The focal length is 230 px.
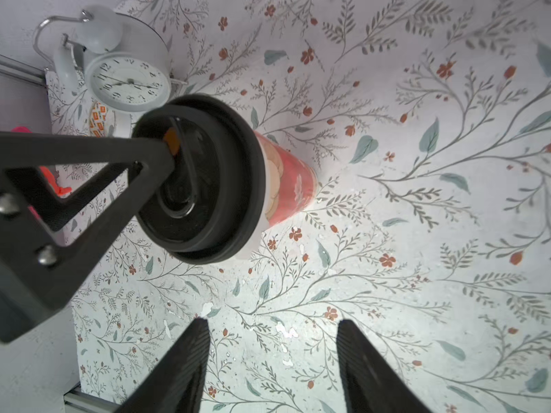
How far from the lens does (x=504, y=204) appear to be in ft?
0.687

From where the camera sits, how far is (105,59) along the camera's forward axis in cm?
26.6

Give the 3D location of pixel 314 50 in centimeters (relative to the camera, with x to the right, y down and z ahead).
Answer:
(4.7, -17.4, 27.3)

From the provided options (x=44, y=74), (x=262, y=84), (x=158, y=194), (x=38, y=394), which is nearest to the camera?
(x=158, y=194)

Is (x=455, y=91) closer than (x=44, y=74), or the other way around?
(x=455, y=91)

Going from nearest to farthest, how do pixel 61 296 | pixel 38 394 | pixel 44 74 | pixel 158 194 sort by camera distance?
pixel 61 296
pixel 158 194
pixel 38 394
pixel 44 74

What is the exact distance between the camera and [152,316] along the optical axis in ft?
1.356

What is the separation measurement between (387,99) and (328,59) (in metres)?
0.082

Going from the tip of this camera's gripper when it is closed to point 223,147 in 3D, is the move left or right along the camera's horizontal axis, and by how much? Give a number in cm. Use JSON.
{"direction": "left", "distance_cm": 2.4}

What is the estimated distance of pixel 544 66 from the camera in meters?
0.195

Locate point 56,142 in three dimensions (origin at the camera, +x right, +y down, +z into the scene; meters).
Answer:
(-0.083, -0.023, 0.086)

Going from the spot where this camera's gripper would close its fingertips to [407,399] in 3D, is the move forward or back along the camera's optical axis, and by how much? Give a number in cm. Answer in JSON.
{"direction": "back", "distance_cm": 3.6}

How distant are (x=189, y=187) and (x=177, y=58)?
342 millimetres

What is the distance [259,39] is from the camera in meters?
0.302

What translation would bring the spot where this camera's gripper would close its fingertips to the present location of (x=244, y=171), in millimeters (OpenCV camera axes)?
(-15, -66, 19)

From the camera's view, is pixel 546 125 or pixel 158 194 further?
pixel 546 125

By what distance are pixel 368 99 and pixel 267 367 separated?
13.37 inches

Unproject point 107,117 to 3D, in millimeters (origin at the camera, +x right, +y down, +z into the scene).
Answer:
(-327, -163, 442)

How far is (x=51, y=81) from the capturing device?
529 millimetres

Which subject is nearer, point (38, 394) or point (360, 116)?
point (360, 116)

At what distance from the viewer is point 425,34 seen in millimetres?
227

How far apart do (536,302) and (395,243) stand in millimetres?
115

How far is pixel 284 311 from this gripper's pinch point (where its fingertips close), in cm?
22.3

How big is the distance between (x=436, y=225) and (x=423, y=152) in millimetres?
69

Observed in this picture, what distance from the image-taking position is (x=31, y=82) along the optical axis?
0.558 m

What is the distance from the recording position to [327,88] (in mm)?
268
